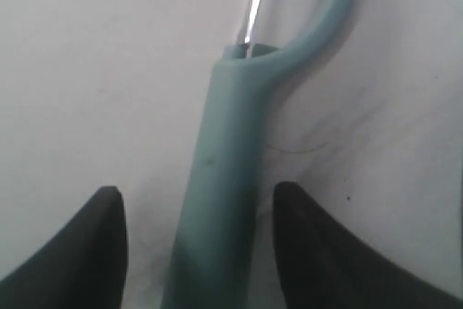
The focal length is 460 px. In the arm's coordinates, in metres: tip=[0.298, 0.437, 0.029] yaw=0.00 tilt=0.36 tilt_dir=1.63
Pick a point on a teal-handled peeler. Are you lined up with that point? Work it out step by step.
Teal-handled peeler: at (220, 202)
Where the gripper would land: (197, 226)
Offset right in the picture ≈ 0.005 m
Offset up in the picture ≈ 0.007 m
Picture right, in the arm's axes = (cos(yaw), sin(yaw)) = (cos(0.00), sin(0.00)) = (1.000, 0.000)
Picture up, in the arm's axes = (-sin(yaw), cos(yaw)) = (0.000, 1.000)
Move = offset right × picture right + offset up × picture up = 0.005 × (1.000, 0.000) + 0.007 × (0.000, 1.000) = (0.005, 0.007) m
Target = tip + move = (0.298, 0.437) + (0.005, 0.007) = (0.303, 0.444) m
Distance to move = √(0.005² + 0.007²) = 0.009 m
Lined up (within 0.02 m)? 0.009 < 0.02, so yes
